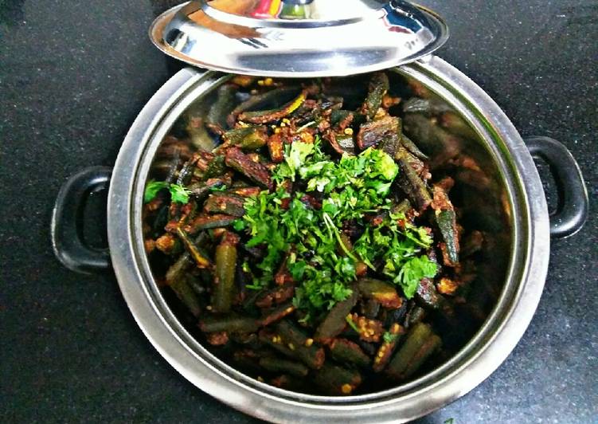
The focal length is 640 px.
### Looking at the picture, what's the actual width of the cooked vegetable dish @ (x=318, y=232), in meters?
0.184 m.

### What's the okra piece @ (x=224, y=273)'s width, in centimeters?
1.0 cm.

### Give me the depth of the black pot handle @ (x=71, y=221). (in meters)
0.336 m.

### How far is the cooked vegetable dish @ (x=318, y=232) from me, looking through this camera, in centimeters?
35.3 cm.

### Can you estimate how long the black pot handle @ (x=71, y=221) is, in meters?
0.053 m.

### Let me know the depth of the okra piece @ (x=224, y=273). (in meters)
0.344 m.

